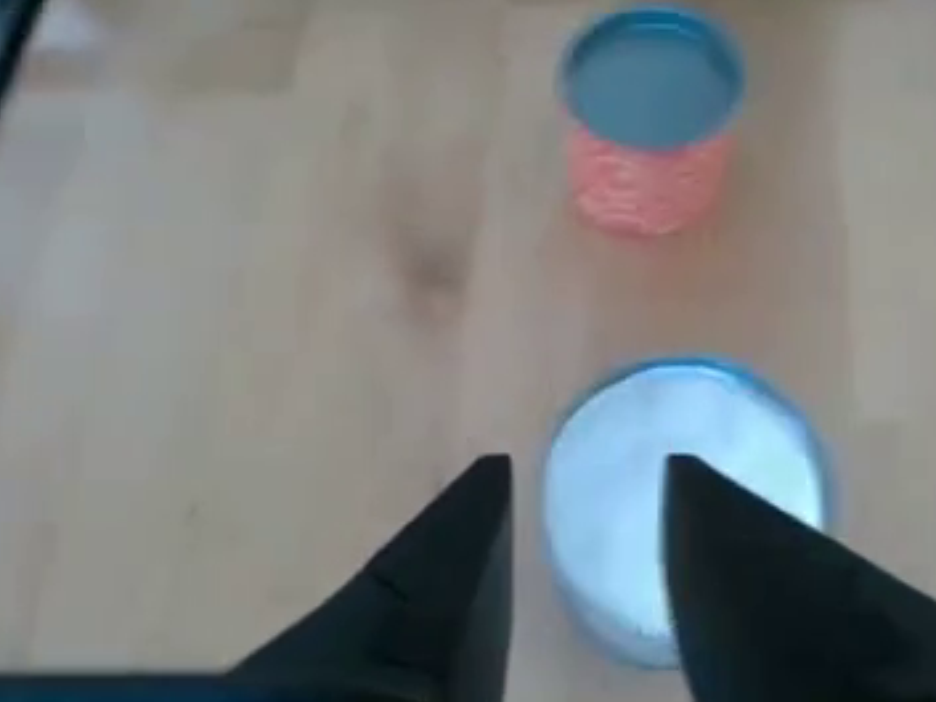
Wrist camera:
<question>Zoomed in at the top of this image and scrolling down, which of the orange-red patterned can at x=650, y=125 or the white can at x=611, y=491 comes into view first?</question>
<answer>the orange-red patterned can</answer>
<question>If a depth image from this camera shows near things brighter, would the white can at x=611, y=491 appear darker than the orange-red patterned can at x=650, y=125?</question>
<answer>no</answer>
